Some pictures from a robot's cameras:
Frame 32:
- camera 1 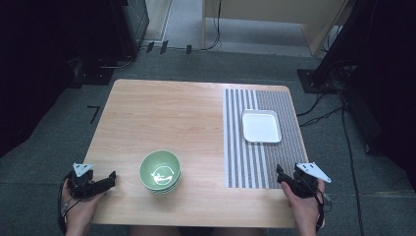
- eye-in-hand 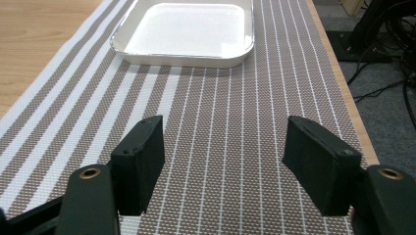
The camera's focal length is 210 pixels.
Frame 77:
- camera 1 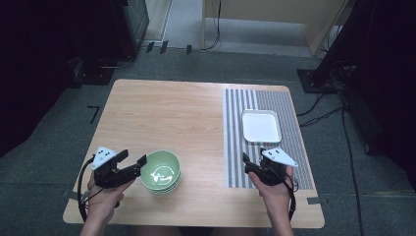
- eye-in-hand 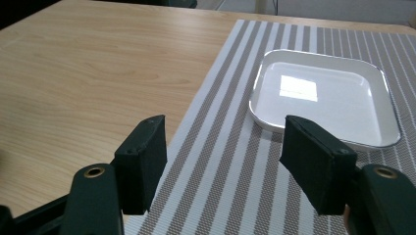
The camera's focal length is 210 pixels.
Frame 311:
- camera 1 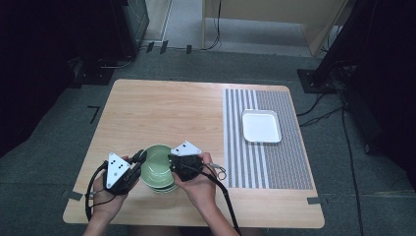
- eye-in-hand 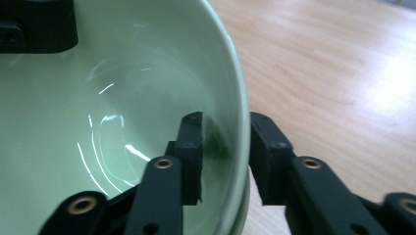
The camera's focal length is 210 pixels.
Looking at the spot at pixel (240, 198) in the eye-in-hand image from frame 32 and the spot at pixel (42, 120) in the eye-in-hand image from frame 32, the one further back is the spot at pixel (42, 120) in the eye-in-hand image from frame 32.
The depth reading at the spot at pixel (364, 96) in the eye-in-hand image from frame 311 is 0.238 meters.
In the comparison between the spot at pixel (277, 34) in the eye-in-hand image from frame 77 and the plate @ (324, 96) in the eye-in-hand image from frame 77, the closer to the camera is the plate @ (324, 96) in the eye-in-hand image from frame 77.
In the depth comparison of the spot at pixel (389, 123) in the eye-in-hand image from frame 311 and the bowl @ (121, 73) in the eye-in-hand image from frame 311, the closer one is the bowl @ (121, 73) in the eye-in-hand image from frame 311.
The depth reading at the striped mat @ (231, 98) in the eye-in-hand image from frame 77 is 0.279 meters.
